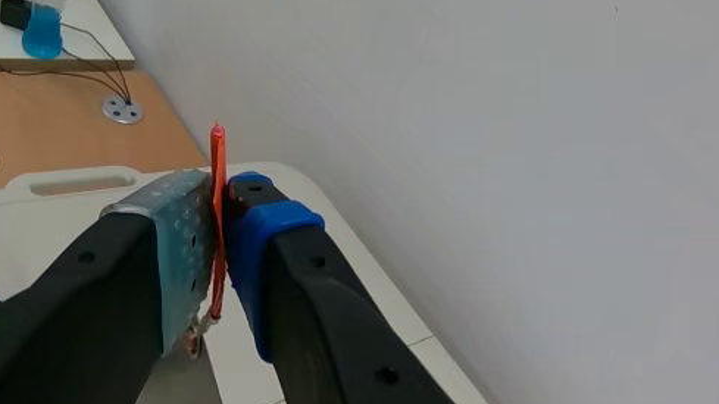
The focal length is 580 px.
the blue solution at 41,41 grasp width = 6.2cm.
